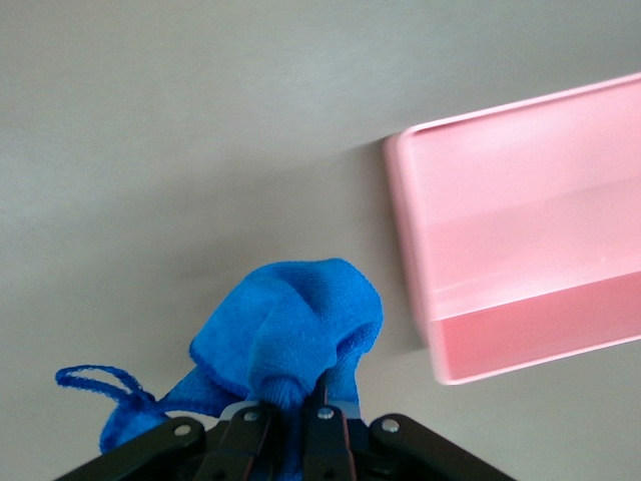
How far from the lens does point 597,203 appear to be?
1.412ft

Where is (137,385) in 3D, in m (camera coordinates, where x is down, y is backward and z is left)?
(0.077, -0.206, 0.099)

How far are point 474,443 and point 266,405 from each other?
1.650 feet

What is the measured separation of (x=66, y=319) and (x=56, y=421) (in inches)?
5.55

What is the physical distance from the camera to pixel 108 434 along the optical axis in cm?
19.2

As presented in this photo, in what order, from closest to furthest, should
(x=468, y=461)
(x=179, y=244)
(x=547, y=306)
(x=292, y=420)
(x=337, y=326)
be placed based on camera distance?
(x=468, y=461)
(x=292, y=420)
(x=337, y=326)
(x=179, y=244)
(x=547, y=306)

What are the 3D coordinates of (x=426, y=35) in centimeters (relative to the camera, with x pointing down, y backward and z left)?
(-19.6, -36.5, -9.8)

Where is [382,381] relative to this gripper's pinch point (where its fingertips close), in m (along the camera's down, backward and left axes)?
(0.112, -0.314, -0.084)

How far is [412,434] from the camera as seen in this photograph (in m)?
0.105

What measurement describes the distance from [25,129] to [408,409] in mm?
522

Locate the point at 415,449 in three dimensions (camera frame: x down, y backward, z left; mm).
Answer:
(53, -98, -24)

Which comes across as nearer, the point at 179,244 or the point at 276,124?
the point at 276,124

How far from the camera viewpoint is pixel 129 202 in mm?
392

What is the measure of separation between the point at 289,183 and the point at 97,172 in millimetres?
190

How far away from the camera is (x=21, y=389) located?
17.53 inches

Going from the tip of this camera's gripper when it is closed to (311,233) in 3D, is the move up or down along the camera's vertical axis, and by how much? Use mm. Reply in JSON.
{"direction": "up", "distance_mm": 68}

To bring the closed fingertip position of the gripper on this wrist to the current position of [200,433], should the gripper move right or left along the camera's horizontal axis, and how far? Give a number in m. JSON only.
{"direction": "left", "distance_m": 0.024}

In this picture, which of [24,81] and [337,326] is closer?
[337,326]

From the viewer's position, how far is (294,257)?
0.421 meters

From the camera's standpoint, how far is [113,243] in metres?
0.402

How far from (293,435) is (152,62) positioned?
0.358 metres

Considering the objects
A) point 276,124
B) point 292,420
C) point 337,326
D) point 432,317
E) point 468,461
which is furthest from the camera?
point 276,124

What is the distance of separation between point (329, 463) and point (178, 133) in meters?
0.356

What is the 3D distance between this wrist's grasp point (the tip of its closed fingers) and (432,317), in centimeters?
21.7

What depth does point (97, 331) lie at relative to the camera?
431mm

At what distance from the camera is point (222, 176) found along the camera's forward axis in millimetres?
390

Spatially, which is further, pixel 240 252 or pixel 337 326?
pixel 240 252
